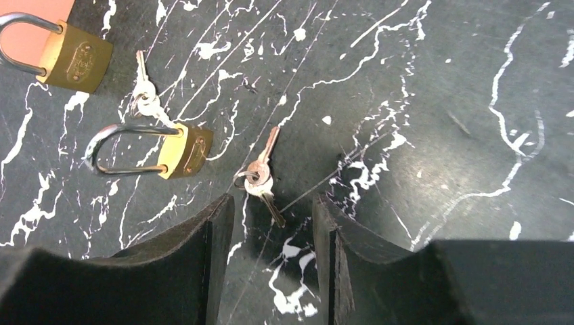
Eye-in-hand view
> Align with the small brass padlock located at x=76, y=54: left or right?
I'm going with left.
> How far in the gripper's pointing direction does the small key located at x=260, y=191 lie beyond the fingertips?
Looks like 13 mm.
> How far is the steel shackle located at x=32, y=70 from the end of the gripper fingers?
148 mm from the fingertips.
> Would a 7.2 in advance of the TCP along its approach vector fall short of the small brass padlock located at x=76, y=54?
no
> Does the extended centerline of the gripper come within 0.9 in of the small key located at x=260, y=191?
yes
